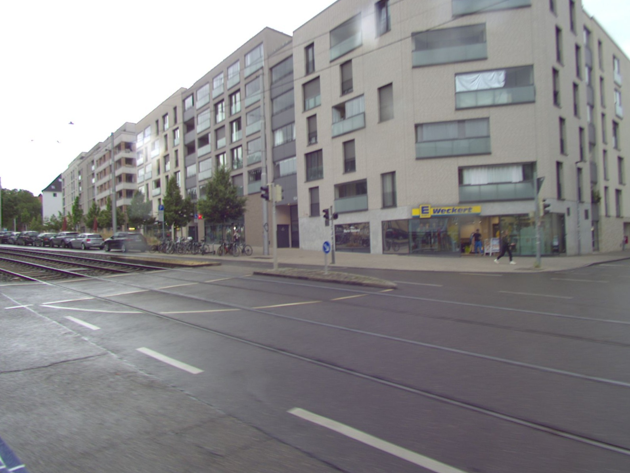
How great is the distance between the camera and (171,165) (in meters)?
54.6

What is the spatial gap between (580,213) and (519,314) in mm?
23516

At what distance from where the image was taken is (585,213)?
2820cm

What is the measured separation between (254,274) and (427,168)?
14.7 meters

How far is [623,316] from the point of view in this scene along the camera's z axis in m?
7.39

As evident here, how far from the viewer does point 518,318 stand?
746 centimetres

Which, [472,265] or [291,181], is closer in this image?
[472,265]

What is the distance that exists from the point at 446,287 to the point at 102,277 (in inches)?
542

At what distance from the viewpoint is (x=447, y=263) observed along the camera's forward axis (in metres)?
23.4

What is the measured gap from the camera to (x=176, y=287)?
1213cm

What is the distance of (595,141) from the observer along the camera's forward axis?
102 feet

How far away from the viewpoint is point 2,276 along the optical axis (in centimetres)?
1608

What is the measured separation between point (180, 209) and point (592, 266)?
3050cm

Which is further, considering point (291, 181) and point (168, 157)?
point (168, 157)

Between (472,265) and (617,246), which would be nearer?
(472,265)

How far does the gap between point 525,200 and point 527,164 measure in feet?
6.98

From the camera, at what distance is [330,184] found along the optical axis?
3079cm

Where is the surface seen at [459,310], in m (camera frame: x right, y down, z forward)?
(2.91, 1.45, 8.11)

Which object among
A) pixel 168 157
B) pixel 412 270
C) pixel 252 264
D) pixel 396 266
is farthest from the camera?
pixel 168 157

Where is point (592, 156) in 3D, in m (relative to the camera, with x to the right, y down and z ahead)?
(21.34, -6.02, 31.43)

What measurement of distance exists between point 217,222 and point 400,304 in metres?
21.6

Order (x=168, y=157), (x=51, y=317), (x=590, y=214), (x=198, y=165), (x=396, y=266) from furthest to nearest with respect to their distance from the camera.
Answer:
1. (x=168, y=157)
2. (x=198, y=165)
3. (x=590, y=214)
4. (x=396, y=266)
5. (x=51, y=317)

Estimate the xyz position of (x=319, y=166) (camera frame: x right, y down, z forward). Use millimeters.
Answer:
(324, -5537, 32314)
